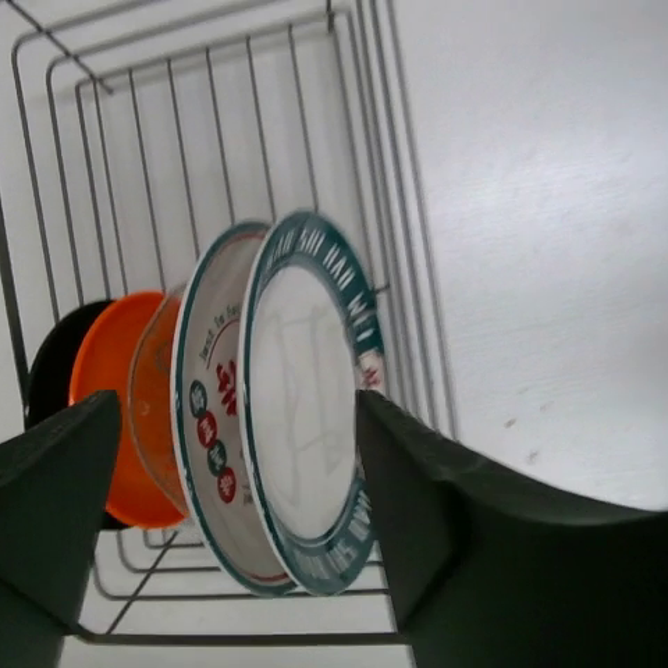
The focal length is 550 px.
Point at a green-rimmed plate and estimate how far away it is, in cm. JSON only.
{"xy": [205, 397], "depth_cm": 23.4}
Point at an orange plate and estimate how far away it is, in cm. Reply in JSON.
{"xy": [137, 501], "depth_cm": 31.9}
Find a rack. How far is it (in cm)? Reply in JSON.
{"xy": [162, 121], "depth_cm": 41.8}
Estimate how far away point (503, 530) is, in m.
0.066
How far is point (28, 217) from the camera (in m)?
0.450
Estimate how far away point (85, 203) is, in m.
0.436
